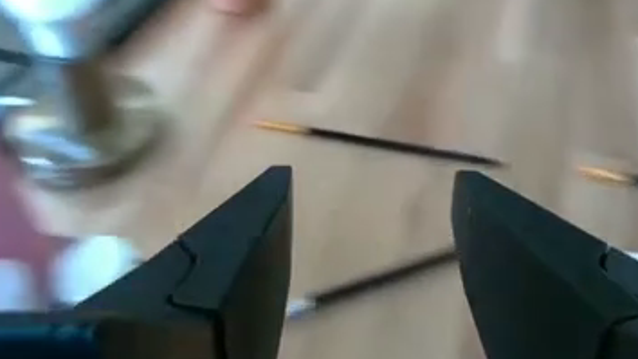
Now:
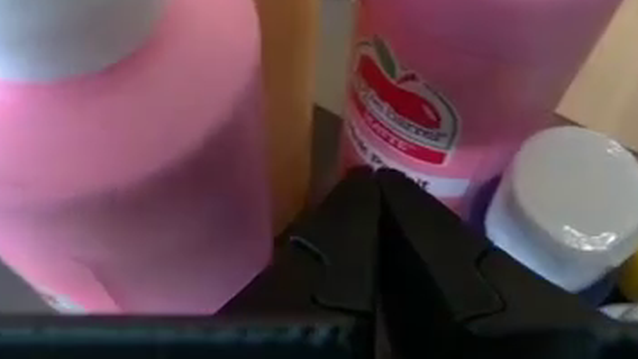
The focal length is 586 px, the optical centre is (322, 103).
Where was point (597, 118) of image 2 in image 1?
hidden
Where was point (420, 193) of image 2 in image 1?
on the gripper
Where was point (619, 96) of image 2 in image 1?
hidden
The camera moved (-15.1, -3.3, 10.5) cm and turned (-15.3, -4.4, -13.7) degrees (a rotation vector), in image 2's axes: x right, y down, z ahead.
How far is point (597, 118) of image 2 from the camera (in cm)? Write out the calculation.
In image 1: hidden, so can't triangulate
Estimated depth ≈ 23.7 cm
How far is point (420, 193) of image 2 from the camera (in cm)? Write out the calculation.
In image 1: it moves with the camera, so can't triangulate
Estimated depth ≈ 9.3 cm
